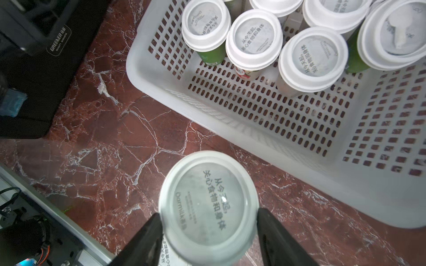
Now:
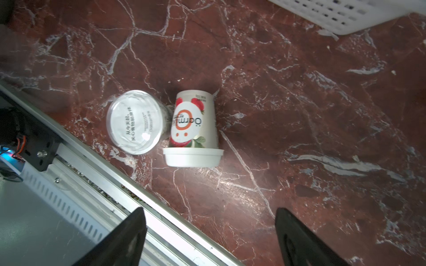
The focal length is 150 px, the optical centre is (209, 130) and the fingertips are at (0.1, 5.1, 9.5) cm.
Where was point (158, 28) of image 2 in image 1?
[178, 148]
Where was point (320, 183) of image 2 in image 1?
out of view
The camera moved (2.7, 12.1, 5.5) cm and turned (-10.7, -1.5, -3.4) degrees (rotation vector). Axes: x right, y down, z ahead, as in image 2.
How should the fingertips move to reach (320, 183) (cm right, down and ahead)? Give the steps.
In image 1: out of view, so can't triangulate
Estimated depth: about 19.3 cm
Right of the camera: about 14.4 cm
Down from the camera: about 6.4 cm
Offset = (right, down, depth) - fingertips = (14.4, 6.4, 19.3) - (0.1, 5.1, 9.5) = (14.3, 1.3, 9.8) cm
Is that point where the fingertips would close? no
